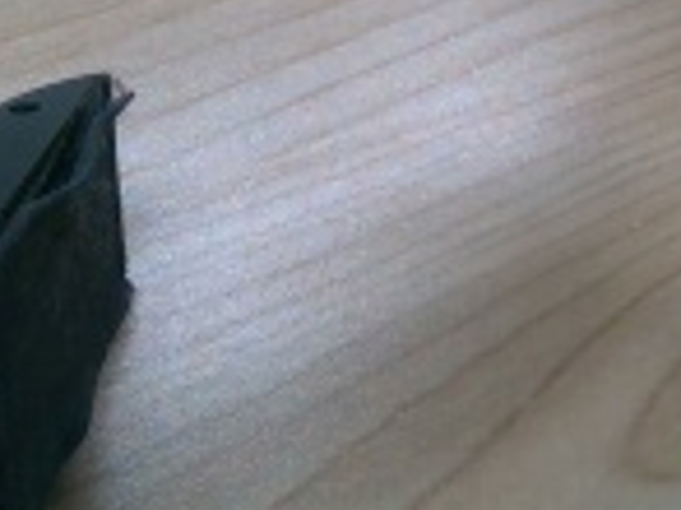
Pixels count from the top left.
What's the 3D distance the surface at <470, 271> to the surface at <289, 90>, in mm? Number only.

30

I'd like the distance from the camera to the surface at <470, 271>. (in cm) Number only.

11.5

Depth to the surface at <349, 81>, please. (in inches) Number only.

4.8

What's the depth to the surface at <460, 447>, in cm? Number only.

10.7

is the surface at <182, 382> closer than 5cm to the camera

nope

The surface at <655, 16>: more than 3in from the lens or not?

yep

